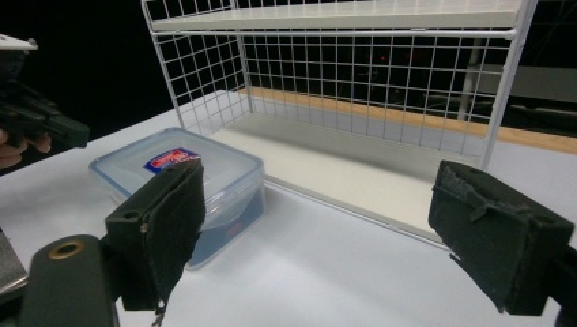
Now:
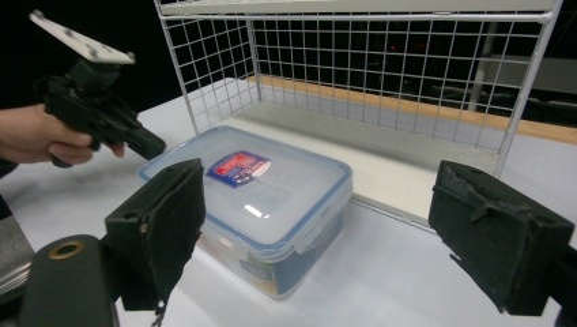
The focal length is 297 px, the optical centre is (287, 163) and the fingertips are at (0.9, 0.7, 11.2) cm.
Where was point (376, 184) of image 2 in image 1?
[364, 193]
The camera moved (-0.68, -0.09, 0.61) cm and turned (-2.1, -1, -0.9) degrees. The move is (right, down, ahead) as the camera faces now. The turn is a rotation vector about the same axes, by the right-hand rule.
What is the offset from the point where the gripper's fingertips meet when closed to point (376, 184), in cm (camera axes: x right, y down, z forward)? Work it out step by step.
Same point in image 1: (364, 193)
Lens distortion: small
With the camera's turn undone = (364, 193) rotated by (2.1, 1, 0.9) degrees = (369, 183)
Disparity in x = 369 - 376 = -7 px, too small to triangulate
Estimated depth ≈ 33.0 cm
Right of the camera = (x - centre x) * depth / focal length = (376 - 287) * 33.0 / 297 = 9.9 cm
Down from the camera = (y - centre y) * depth / focal length = (184 - 163) * 33.0 / 297 = 2.3 cm
Offset = (right, down, depth) - fingertips = (9.9, 2.3, 33.0) - (0.9, 0.7, 11.2) = (9.0, 1.6, 21.8) cm
Between the fingers? no
